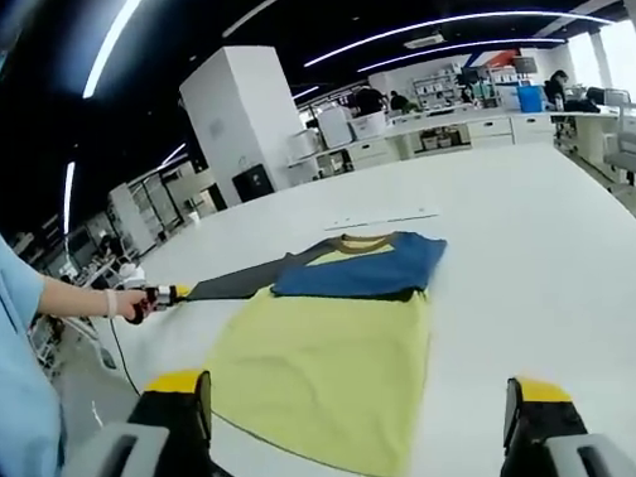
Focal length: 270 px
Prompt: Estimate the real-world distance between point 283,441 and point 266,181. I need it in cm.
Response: 277.0 centimetres.

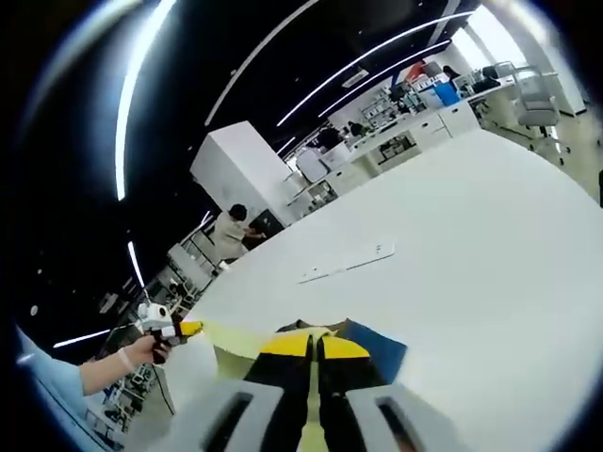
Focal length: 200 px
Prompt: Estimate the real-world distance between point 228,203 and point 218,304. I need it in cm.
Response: 242.6 centimetres.

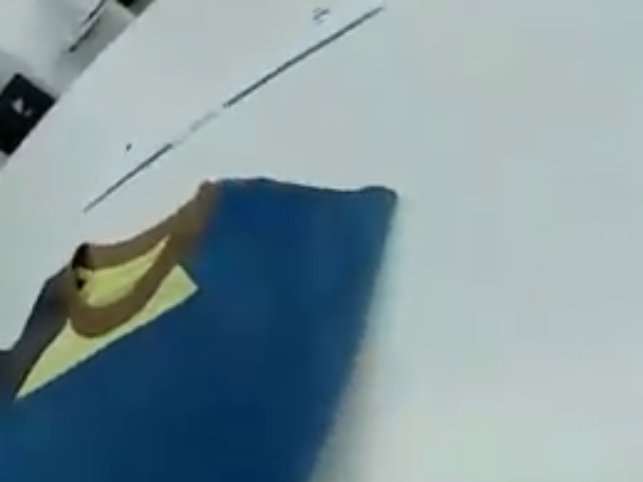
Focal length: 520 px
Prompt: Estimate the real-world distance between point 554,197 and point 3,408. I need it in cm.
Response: 33.4 centimetres.

